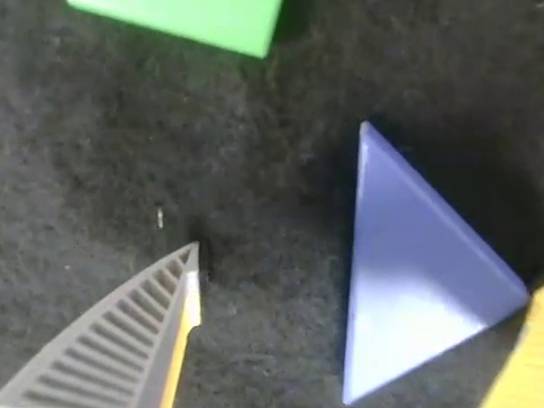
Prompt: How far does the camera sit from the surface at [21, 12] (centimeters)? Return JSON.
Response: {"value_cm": 9.3}

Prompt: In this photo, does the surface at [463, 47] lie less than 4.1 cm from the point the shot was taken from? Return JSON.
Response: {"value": false}

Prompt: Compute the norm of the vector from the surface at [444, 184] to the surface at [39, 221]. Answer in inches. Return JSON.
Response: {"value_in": 3.4}

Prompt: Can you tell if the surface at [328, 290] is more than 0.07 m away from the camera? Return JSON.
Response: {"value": true}

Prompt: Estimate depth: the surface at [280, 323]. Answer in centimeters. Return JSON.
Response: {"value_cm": 12.0}

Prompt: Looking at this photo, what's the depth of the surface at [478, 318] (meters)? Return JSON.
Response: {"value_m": 0.116}

